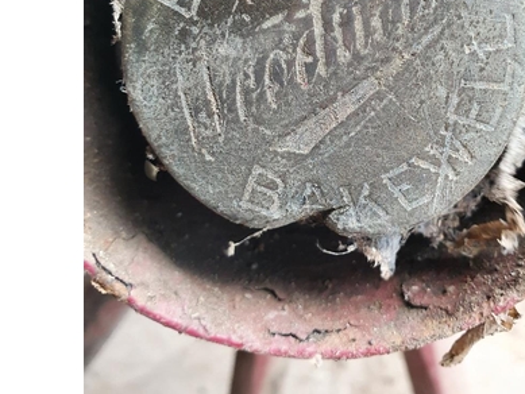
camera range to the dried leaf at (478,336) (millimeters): 244
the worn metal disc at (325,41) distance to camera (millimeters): 222
